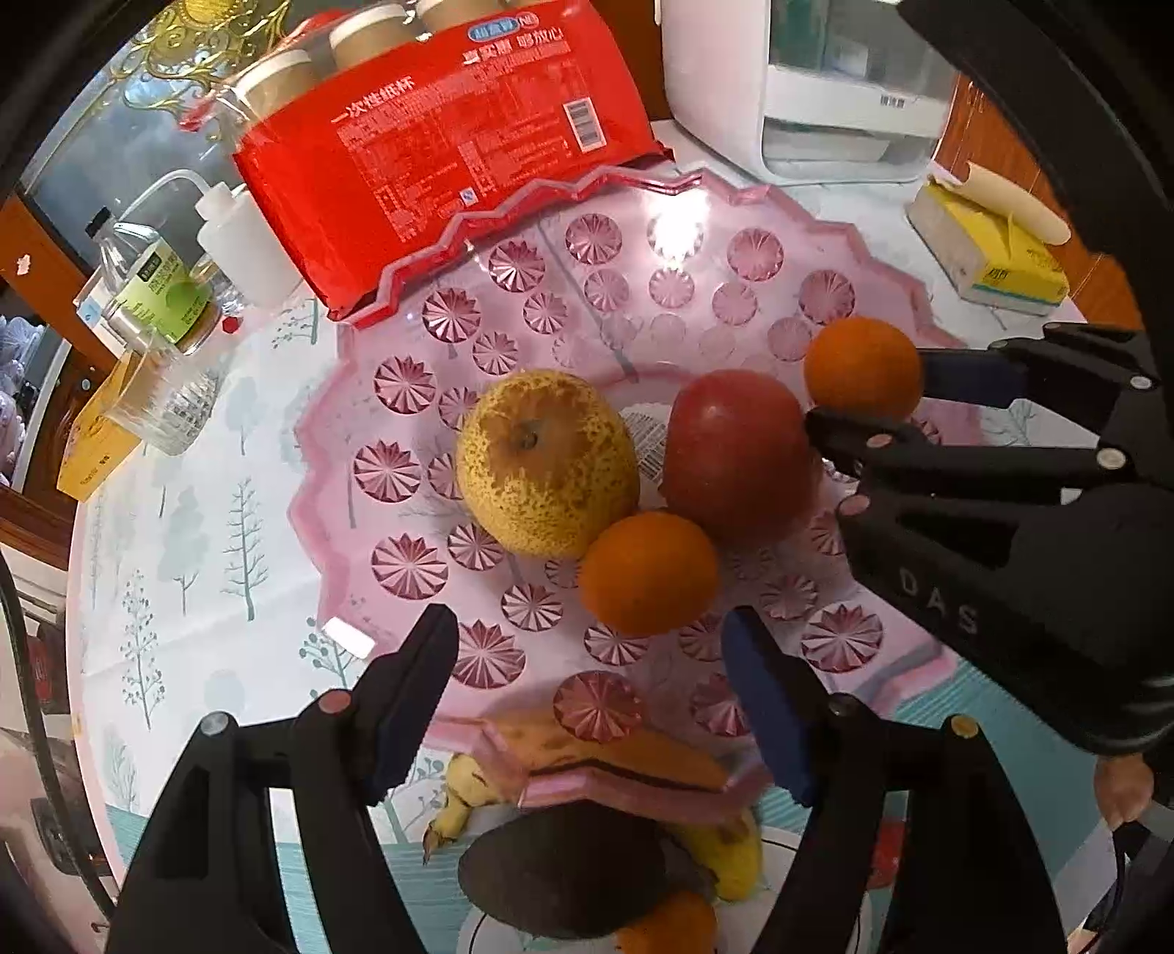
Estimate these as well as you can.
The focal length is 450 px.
If the speckled pear were moved slightly leftward in the frame, would it get farther from the red apple in the image? Answer in JSON.
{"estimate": "yes"}

Would the claim 'the speckled pear sits to the left of the red apple from the camera's view' be accurate? Answer in JSON.
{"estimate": "yes"}

